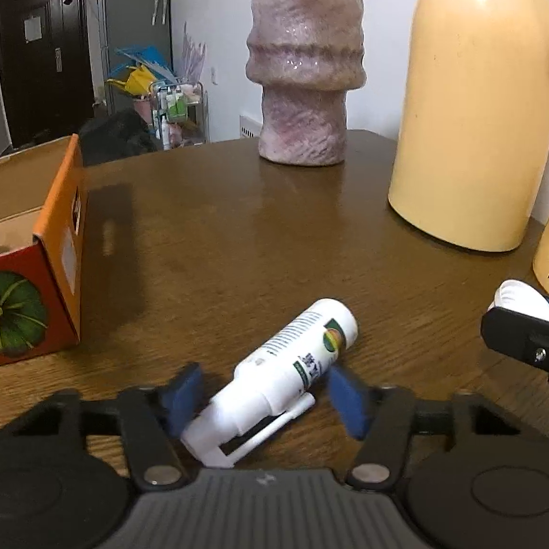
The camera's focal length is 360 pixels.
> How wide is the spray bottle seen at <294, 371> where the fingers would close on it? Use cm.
The spray bottle seen at <294, 371>: about 3.4 centimetres.
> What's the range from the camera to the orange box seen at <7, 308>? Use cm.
Estimated at 14.6 centimetres.
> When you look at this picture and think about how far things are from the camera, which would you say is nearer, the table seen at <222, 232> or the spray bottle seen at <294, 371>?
the spray bottle
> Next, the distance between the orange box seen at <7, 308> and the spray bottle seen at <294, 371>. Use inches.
5.7 inches or so.
